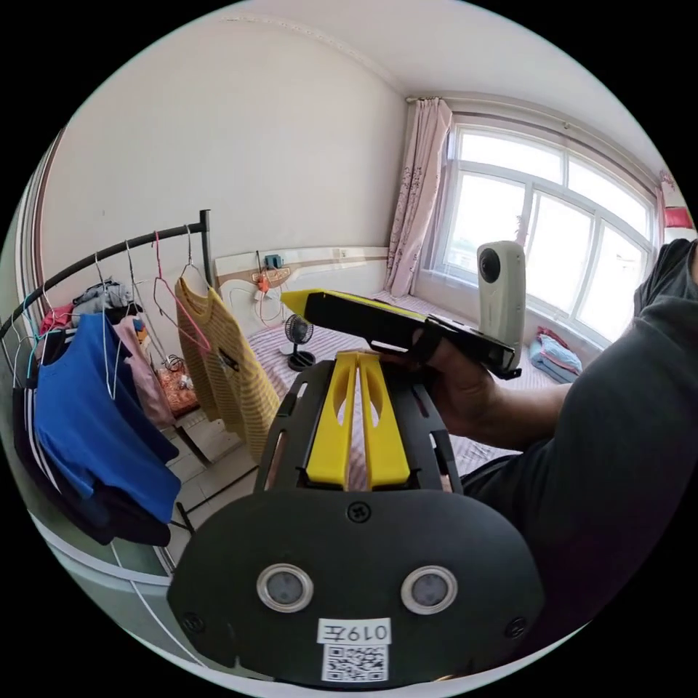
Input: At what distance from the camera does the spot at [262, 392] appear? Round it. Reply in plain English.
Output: From the lens, the spot at [262, 392] is about 67 centimeters away.
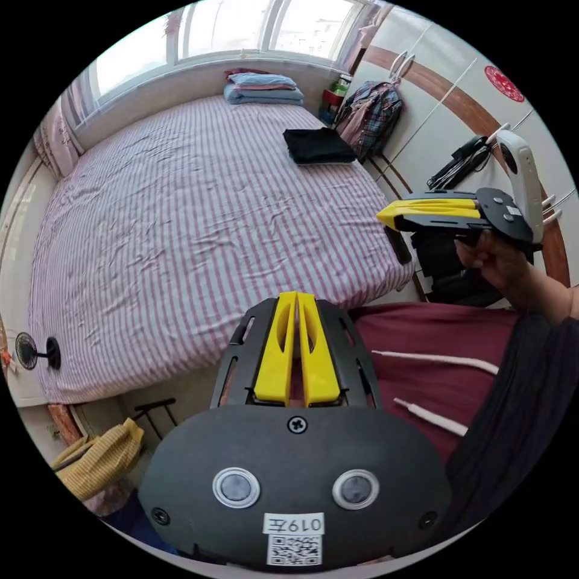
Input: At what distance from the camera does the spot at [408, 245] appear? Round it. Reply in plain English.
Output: From the lens, the spot at [408, 245] is about 107 centimeters away.
